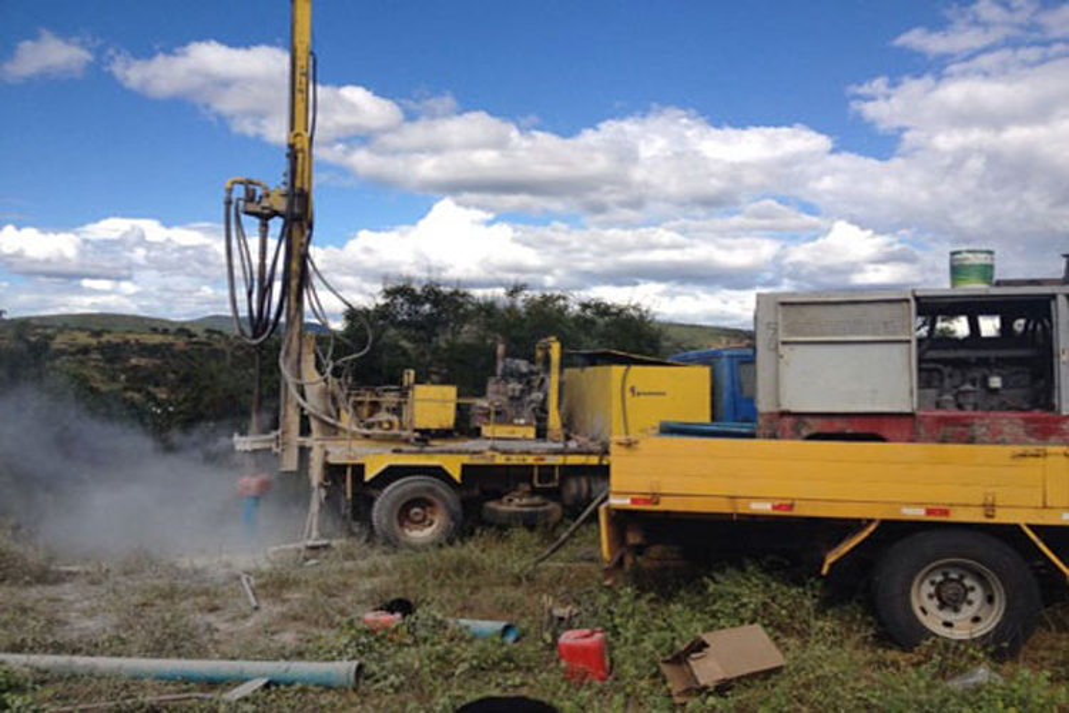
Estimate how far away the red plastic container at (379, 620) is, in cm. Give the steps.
Opposite edges: (360, 619), (401, 622)
Real size ~ 29.8 cm
Size in the image = sqrt((401 - 360)**2 + (622 - 619)**2) = 41 px
Focal length ~ 900 px
Depth = focal length * real size / size in the image = 900 * 29.8 / 41 = 654.1 cm
